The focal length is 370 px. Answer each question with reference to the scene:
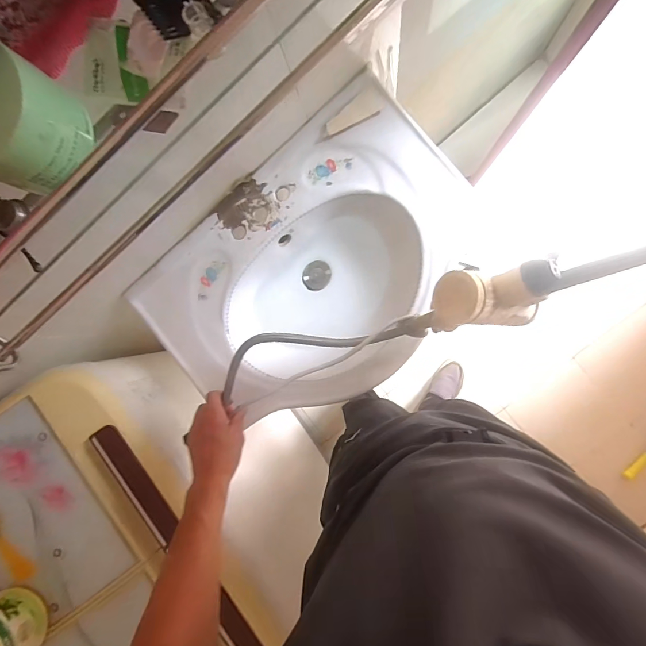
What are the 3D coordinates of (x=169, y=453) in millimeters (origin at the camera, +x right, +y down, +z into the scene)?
(-282, 239, 671)

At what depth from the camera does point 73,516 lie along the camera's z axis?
620 mm

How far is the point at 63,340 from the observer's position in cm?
73.3

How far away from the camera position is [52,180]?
0.28m

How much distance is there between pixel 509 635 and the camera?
0.682 feet

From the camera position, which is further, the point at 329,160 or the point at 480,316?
the point at 329,160

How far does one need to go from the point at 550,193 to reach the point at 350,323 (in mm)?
1548

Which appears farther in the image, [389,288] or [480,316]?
[389,288]

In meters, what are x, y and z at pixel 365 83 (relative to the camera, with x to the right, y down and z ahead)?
(0.073, -0.411, 0.628)

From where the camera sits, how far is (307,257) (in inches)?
30.42

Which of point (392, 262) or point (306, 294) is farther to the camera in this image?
point (306, 294)

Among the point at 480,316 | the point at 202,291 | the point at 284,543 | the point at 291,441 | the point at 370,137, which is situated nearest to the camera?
the point at 480,316

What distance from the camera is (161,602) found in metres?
0.39

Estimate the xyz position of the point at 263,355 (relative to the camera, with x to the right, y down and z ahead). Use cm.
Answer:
(-11.4, 6.2, 69.7)

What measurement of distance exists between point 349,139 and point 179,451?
25.47 inches

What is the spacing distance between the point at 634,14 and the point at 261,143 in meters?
1.76

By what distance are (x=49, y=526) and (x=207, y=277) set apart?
500 mm

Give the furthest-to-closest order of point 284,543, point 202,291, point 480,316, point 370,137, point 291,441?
point 291,441
point 284,543
point 202,291
point 370,137
point 480,316

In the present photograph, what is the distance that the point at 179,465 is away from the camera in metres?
0.67

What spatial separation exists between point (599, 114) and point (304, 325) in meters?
1.69

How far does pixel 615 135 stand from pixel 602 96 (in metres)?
0.17

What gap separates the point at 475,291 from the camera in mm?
409

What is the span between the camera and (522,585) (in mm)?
237
